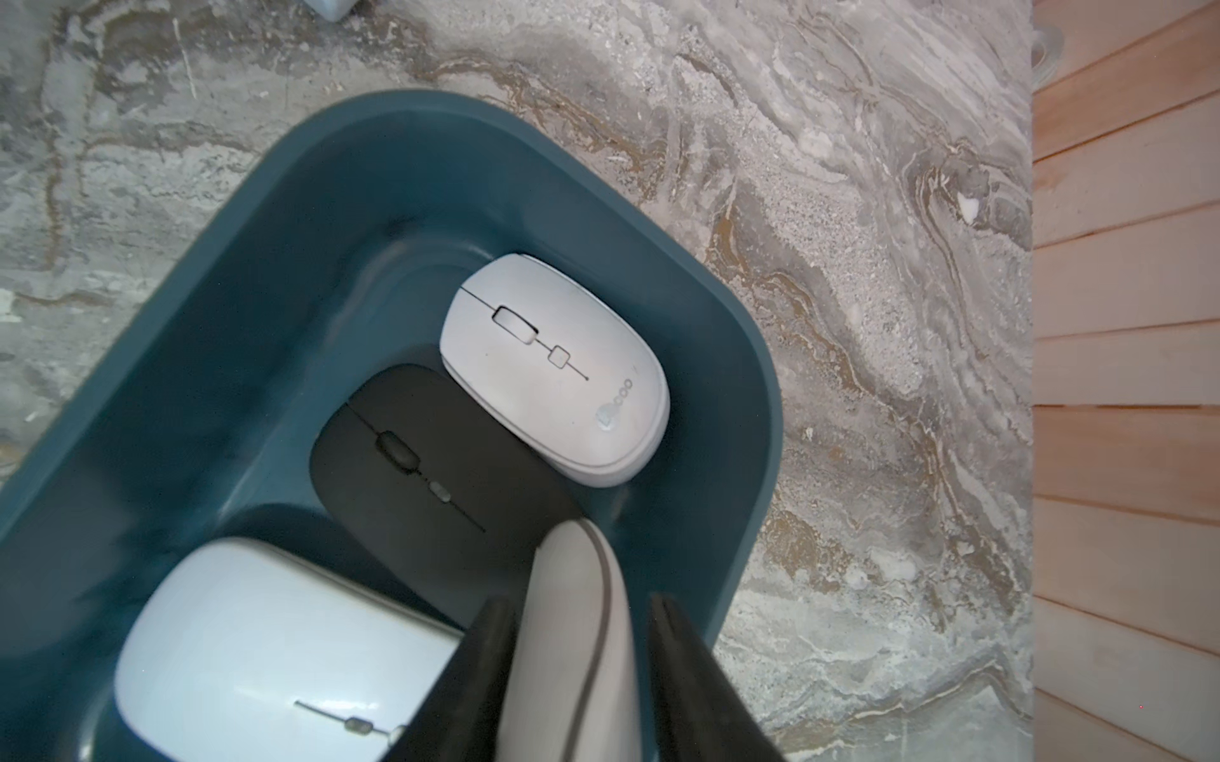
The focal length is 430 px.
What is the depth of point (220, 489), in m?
0.142
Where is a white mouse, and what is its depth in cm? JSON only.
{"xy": [554, 369], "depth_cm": 15.8}
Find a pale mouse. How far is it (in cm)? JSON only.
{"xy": [264, 647], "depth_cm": 12.6}
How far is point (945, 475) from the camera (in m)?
0.267
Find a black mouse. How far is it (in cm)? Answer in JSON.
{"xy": [428, 474], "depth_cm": 14.6}
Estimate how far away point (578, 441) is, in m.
0.159
